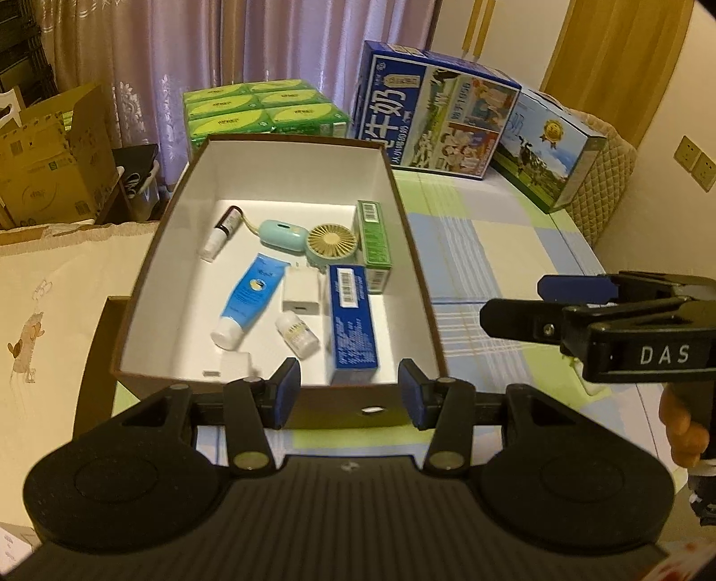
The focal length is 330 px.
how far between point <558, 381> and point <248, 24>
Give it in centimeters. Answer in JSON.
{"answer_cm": 137.0}
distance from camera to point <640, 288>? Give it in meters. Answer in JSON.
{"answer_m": 0.146}
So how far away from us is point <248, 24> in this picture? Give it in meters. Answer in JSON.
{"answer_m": 0.893}
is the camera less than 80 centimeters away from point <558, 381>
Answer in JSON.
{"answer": true}
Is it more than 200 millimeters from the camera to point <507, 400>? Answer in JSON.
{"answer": false}
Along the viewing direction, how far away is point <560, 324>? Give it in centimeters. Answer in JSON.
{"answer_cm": 11.8}
